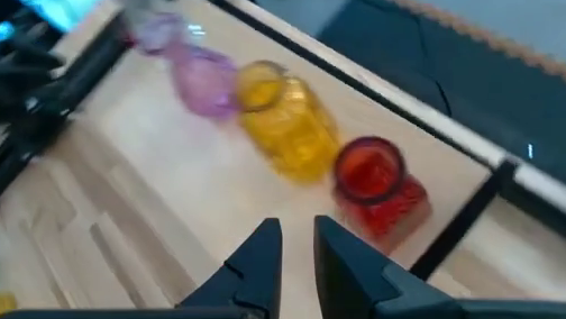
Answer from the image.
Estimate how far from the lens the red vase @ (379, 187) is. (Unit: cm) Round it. 26 cm
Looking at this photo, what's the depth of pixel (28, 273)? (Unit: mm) 564 mm
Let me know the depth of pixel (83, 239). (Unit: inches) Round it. 22 in
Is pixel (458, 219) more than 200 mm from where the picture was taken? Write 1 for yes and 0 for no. 1
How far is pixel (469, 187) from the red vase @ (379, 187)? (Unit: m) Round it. 0.07 m
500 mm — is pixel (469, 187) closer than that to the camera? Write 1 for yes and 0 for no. 1
